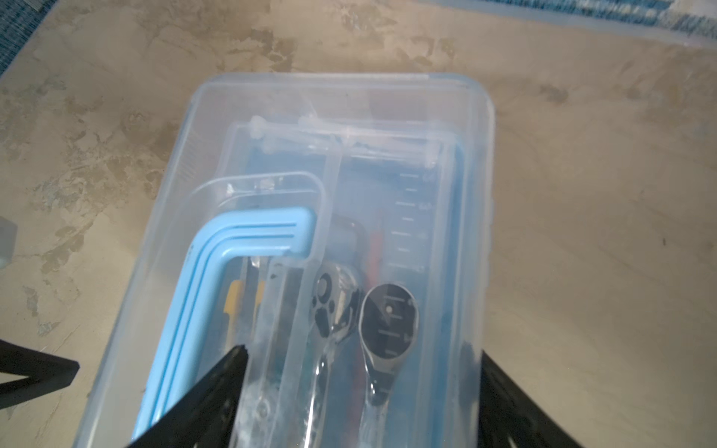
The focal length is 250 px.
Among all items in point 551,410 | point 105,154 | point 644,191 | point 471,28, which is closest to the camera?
point 551,410

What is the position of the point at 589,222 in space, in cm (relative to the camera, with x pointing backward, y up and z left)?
(-19.0, -0.1, -17.7)

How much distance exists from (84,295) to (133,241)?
0.071 metres

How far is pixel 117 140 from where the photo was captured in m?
0.310

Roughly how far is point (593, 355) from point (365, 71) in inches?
11.42

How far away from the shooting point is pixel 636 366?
165mm

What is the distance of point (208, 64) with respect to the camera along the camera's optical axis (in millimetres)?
312

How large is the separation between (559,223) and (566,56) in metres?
0.148

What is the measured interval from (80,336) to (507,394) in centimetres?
37.0

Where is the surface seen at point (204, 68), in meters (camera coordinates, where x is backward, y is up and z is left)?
(-0.311, 0.176, 0.186)

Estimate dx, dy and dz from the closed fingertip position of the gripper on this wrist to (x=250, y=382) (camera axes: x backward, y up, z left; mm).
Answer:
(-46, -34, 57)

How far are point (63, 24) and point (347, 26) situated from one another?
47.3cm

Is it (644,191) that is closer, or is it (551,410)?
(551,410)

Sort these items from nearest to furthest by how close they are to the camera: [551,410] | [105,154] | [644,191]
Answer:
[551,410], [644,191], [105,154]

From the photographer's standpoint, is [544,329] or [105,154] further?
[105,154]

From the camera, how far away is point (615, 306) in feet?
0.572

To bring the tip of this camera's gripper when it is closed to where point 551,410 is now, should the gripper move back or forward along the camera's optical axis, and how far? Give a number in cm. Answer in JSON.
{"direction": "forward", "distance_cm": 7.3}

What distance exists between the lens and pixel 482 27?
0.250 meters

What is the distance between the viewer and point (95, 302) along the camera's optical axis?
25.8 centimetres

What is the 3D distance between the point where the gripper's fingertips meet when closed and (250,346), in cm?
8.8

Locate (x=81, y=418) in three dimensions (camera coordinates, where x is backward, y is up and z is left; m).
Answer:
(-0.228, -0.167, 0.246)

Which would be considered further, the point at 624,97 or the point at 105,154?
the point at 105,154

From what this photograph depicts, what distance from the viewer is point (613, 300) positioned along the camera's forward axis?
6.91 inches

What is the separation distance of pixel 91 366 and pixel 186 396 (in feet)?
0.921

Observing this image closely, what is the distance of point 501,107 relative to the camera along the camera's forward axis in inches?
8.86

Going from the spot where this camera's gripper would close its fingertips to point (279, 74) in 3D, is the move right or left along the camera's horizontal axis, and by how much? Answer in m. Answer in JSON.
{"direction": "left", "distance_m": 0.083}

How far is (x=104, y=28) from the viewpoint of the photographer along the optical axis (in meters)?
0.374
